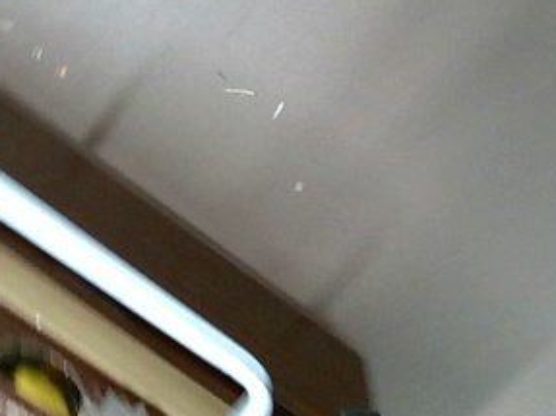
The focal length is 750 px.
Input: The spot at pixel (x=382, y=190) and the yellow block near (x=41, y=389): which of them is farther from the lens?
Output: The spot at pixel (x=382, y=190)
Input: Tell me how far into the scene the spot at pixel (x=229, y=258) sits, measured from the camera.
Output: 457 mm
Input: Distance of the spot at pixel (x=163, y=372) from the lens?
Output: 313 mm
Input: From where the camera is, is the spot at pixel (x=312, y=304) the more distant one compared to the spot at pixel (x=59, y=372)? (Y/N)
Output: Y
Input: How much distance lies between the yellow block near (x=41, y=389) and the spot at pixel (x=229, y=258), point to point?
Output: 205 mm
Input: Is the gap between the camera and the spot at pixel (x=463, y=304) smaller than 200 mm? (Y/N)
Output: N
